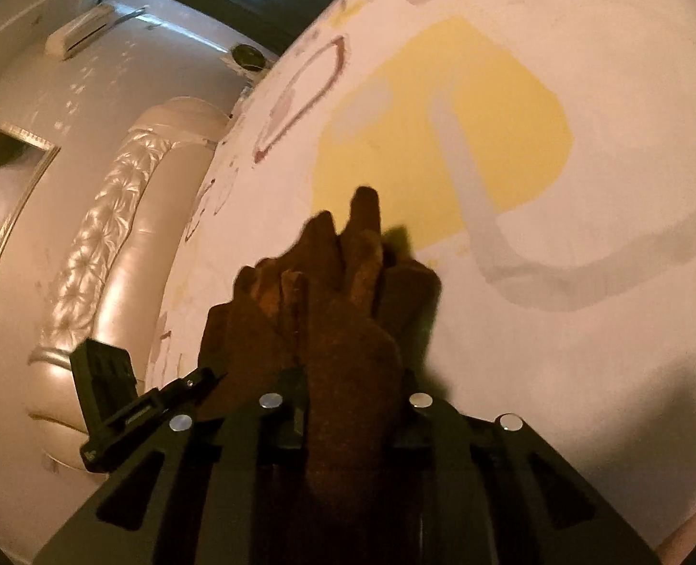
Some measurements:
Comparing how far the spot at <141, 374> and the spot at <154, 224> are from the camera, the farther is the spot at <154, 224>.
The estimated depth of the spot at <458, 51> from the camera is thirteen centimetres.
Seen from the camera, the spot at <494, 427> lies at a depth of seven centimetres.
